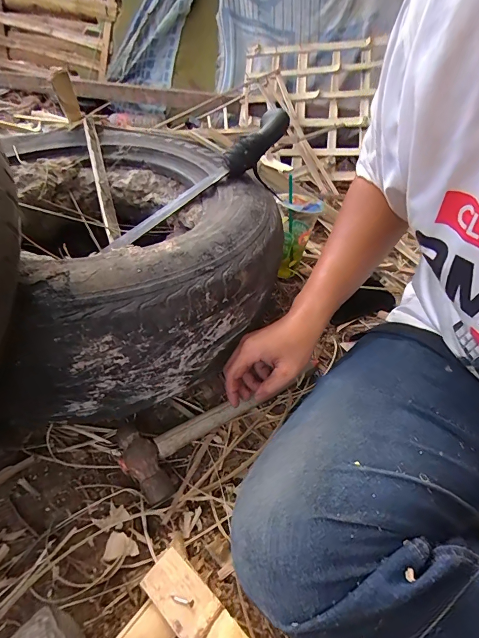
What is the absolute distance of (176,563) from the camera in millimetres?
273

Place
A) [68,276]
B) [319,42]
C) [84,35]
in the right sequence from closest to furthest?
[68,276], [319,42], [84,35]

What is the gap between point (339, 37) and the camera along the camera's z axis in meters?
1.355

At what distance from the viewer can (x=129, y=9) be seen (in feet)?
5.336

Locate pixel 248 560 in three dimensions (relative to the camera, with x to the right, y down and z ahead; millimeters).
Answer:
(6, 176, 260)

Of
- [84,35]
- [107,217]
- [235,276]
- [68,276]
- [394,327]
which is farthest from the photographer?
[84,35]

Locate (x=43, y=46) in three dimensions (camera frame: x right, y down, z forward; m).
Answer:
(-0.928, -1.288, 1.688)

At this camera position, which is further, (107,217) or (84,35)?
(84,35)

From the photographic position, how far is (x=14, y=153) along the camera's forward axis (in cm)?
63.1

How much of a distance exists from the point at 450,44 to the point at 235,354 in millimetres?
321

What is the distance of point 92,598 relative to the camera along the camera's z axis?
0.319 m

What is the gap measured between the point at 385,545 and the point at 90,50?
207.8 centimetres

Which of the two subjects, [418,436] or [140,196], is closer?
[418,436]

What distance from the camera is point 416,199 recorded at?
0.883 ft

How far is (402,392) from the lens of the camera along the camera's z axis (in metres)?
0.346

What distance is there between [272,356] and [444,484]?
19.8 centimetres

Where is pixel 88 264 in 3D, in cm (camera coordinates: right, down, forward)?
(-15.2, -5.4, 35.9)

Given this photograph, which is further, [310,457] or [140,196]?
[140,196]

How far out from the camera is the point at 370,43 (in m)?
1.258

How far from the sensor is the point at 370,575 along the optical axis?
24.8 cm

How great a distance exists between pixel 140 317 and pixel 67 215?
34.5 centimetres

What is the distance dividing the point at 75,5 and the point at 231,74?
2.592 ft

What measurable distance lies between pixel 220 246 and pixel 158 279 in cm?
8.9
